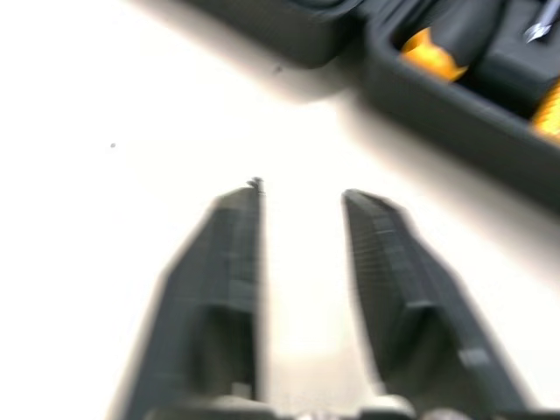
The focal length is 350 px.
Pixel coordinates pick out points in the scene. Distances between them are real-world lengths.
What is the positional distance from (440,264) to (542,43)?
118mm

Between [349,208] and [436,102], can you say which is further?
[436,102]

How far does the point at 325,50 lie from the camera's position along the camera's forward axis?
144 mm

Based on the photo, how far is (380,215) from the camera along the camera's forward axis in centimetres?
7.4

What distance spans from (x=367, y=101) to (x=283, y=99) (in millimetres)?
35

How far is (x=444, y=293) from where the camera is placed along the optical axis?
0.060 meters

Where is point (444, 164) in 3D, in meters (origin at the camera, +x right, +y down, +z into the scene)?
(0.063, -0.017, 0.131)

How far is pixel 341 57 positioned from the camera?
0.154 meters

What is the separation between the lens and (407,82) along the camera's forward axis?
0.124 meters

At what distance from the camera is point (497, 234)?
0.383ft

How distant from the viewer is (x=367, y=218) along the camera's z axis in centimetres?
7.6

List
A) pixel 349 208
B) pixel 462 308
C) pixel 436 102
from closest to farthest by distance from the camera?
1. pixel 462 308
2. pixel 349 208
3. pixel 436 102

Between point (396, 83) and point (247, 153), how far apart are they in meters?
0.062

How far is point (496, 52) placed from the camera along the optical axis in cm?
12.8

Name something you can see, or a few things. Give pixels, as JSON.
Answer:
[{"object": "case wall", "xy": [455, 122]}]

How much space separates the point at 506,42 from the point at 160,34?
149 mm

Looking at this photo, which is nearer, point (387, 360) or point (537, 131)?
point (387, 360)

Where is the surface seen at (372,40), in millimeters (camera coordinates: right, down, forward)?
(33, -61, 124)
